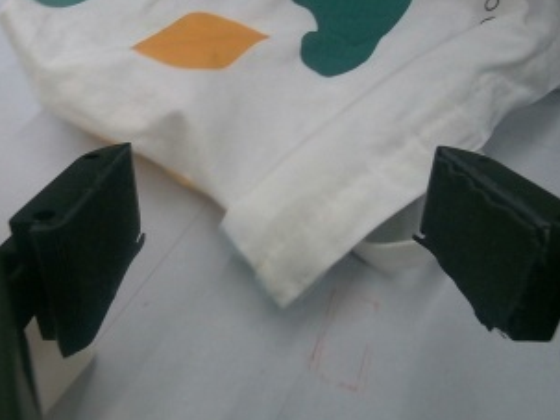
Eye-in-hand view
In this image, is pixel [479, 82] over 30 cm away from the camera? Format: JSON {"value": false}
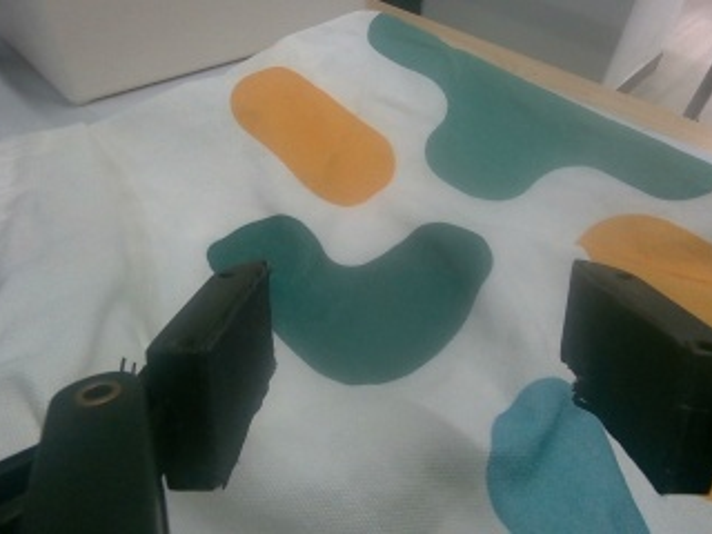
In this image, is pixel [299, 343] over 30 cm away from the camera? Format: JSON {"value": false}
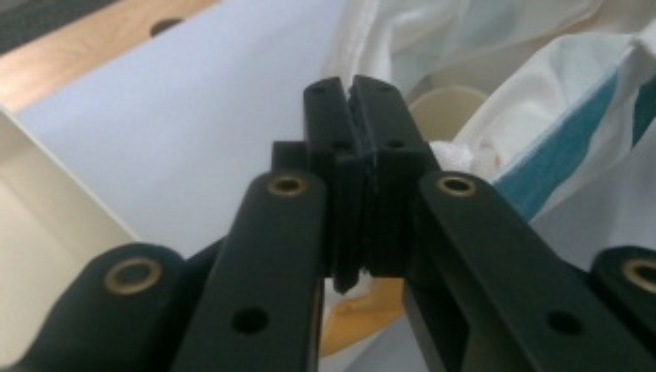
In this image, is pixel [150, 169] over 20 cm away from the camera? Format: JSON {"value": true}
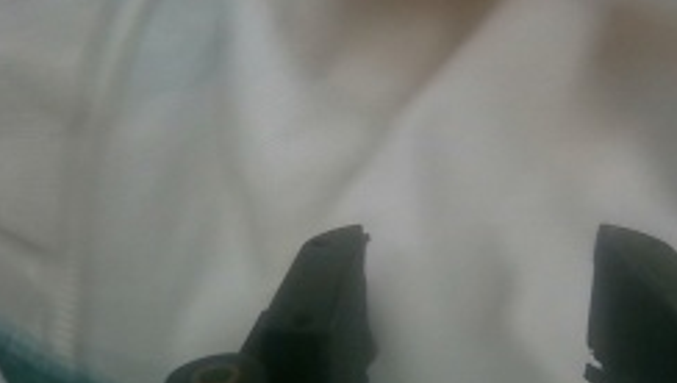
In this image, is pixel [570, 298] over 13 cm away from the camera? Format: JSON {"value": true}
